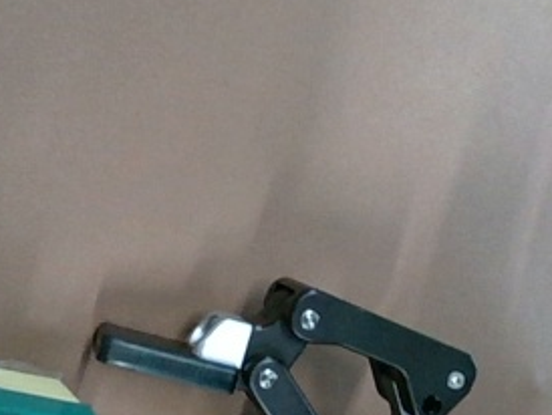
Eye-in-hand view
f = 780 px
what is distance of the point at (258, 47) to the camera Depth: 23.0cm.
Estimate how far from the lens the point at (442, 77) is. Approximately 27.7cm.
Distance of the point at (387, 63) relative to the point at (428, 140)? roughly 3.4cm
Checking: how far is the point at (246, 53) from the point at (514, 301)? Approximately 16.4cm.
Quick check: how far is the point at (442, 77) from the point at (150, 93)? It comes to 11.3cm.
